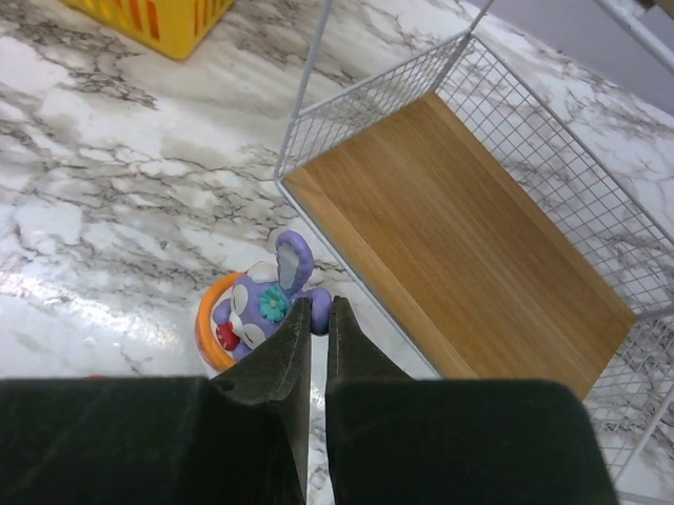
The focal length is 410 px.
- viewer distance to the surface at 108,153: 308 mm.
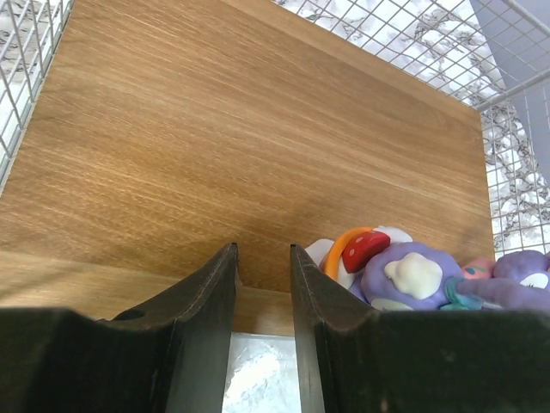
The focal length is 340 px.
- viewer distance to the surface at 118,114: 146 mm.
